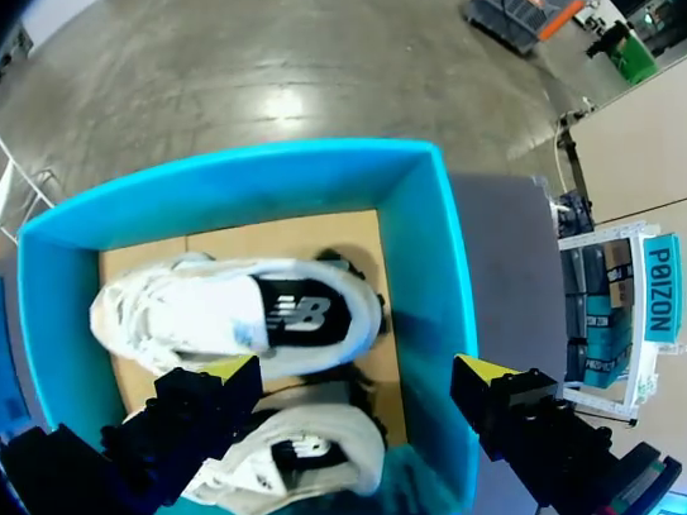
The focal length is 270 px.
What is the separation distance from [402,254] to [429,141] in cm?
123.6

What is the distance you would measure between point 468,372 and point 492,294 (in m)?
0.270

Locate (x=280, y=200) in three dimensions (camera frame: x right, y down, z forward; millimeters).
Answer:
(-54, -48, 217)

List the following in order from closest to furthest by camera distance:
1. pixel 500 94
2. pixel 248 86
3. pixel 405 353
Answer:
pixel 405 353 → pixel 248 86 → pixel 500 94

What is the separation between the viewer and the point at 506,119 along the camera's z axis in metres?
1.384

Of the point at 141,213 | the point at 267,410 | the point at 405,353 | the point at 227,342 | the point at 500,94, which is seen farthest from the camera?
the point at 500,94

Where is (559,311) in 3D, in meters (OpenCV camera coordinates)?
(0.360, 0.090, 0.330)

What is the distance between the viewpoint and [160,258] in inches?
9.65

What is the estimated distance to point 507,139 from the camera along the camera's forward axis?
4.447 feet

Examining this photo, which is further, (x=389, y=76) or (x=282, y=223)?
(x=389, y=76)

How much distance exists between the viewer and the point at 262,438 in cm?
16.5

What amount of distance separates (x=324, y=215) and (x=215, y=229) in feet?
0.390

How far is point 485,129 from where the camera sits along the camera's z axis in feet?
4.355

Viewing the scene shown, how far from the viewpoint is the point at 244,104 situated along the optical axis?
3.650 ft

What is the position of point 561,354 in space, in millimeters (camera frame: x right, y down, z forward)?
(373, 168, 322)

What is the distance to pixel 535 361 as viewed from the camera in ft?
1.017

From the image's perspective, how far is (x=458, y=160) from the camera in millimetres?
1256

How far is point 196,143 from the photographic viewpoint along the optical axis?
1053 millimetres

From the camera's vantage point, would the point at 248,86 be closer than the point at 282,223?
No

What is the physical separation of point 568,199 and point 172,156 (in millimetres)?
2010

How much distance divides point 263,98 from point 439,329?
4.491 feet

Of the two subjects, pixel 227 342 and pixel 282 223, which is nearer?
pixel 227 342

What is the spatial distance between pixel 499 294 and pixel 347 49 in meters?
1.617
